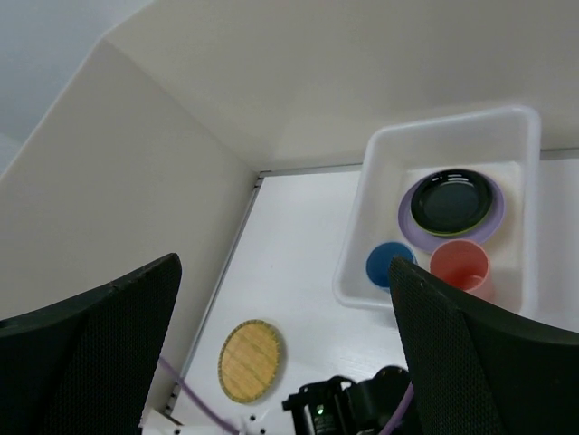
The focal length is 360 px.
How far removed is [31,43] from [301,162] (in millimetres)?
785

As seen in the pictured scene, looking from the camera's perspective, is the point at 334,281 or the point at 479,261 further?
the point at 334,281

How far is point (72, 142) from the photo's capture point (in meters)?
0.75

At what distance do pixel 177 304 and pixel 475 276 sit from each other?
73.4 cm

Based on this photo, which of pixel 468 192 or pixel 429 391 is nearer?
pixel 429 391

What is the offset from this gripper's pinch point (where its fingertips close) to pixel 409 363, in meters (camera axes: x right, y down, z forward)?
(0.044, 0.032, -0.029)

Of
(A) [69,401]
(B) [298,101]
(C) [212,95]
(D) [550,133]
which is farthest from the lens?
(C) [212,95]

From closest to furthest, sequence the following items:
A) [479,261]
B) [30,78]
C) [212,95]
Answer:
1. [479,261]
2. [212,95]
3. [30,78]

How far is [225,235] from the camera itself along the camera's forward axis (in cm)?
107.5

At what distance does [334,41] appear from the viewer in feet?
1.99

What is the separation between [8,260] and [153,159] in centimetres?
37.0

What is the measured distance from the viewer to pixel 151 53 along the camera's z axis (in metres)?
0.79

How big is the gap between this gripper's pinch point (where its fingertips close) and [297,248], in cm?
75.4

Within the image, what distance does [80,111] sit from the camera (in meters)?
0.76

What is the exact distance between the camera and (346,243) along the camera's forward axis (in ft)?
2.22

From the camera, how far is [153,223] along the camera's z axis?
895 millimetres

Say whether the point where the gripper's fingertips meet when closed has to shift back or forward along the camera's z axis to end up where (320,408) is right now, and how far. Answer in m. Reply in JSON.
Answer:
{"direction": "forward", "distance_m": 0.282}

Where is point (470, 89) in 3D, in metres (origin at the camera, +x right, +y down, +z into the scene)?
(0.301, -0.218, 0.612)

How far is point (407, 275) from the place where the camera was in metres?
0.12

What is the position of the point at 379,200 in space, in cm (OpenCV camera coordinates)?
(17.3, -3.0, 74.8)

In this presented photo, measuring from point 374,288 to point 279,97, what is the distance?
18.00 inches

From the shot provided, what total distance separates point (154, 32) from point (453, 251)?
714mm

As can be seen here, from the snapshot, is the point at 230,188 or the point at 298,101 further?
the point at 230,188

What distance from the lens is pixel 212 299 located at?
993 mm

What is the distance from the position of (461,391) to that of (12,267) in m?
0.83

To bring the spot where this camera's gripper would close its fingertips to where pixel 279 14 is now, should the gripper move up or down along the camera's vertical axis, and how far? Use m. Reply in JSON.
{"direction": "up", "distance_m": 0.355}

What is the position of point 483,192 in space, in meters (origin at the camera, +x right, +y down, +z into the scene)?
(0.347, -0.042, 0.657)
